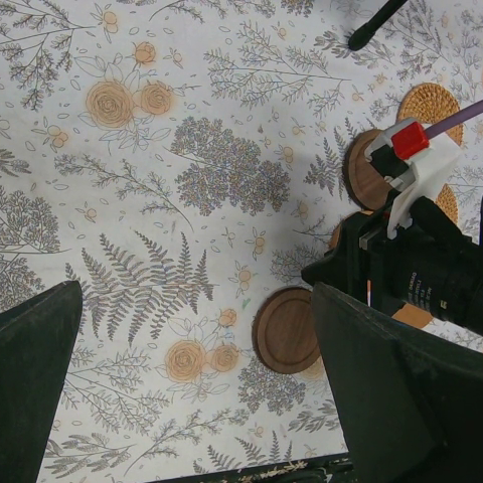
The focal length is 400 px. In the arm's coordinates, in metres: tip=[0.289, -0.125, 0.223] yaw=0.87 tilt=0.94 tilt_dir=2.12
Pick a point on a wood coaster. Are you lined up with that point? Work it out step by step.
Wood coaster: at (285, 341)
Where the gripper would land if lowered straight down: (103, 264)
Gap right in the image: about 0.183 m
Gap up in the image: about -0.080 m
Image right, in the arm's axes = (cos(yaw), sin(yaw)) = (cos(0.87), sin(0.87)) = (0.645, 0.764)
Image up, in the arm's axes = (-sin(yaw), cos(yaw)) = (-0.764, 0.645)
Move = gap right * image right + gap up * image up = 0.183 * (0.645, 0.764) + (-0.080) * (-0.764, 0.645) = (0.179, 0.088) m
Goal = tip + move = (0.289, -0.125) + (0.179, 0.088) = (0.468, -0.037) m
Length of the move = sqrt(0.179^2 + 0.088^2) = 0.199 m
Lined up (within 0.02 m)? 0.199 >= 0.02, so no
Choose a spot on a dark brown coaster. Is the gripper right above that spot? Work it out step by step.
Dark brown coaster: at (367, 188)
Where the gripper would land if lowered straight down: (103, 264)
Gap right in the image: about 0.280 m
Gap up in the image: about 0.081 m
Image right, in the arm's axes = (cos(yaw), sin(yaw)) = (cos(0.87), sin(0.87)) = (0.645, 0.764)
Image up, in the arm's axes = (-sin(yaw), cos(yaw)) = (-0.764, 0.645)
Move = gap right * image right + gap up * image up = 0.280 * (0.645, 0.764) + 0.081 * (-0.764, 0.645) = (0.119, 0.266) m
Goal = tip + move = (0.289, -0.125) + (0.119, 0.266) = (0.408, 0.141) m
Length of the move = sqrt(0.119^2 + 0.266^2) = 0.291 m
Lined up (within 0.02 m)? 0.291 >= 0.02, so no
